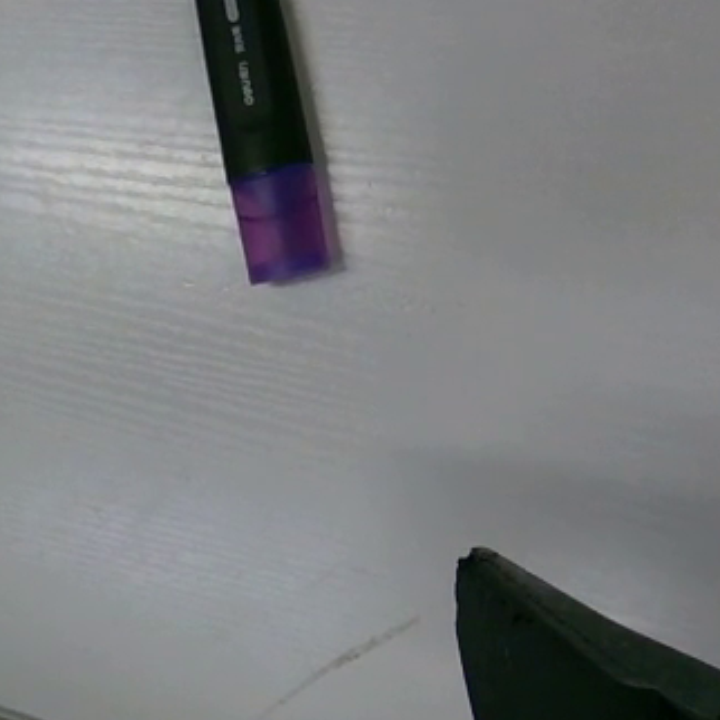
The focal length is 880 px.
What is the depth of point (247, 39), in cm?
25.9
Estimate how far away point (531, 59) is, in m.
0.245
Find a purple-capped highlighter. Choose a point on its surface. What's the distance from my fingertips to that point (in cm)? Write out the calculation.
Where the fingertips would meet: pixel (197, 564), depth ≈ 14.9 cm
Purple-capped highlighter: pixel (264, 139), depth ≈ 26.3 cm
Ahead = object depth - fingertip depth = 26.3 - 14.9 = 11.4 cm
Right of the fingertips ≈ 1.6 cm
Down from the fingertips ≈ -11.3 cm
Distance = sqrt(ahead^2 + right^2 + down^2) = sqrt(11.4^2 + 1.6^2 + (-11.3)^2) = 16.1 cm
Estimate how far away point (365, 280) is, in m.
0.275
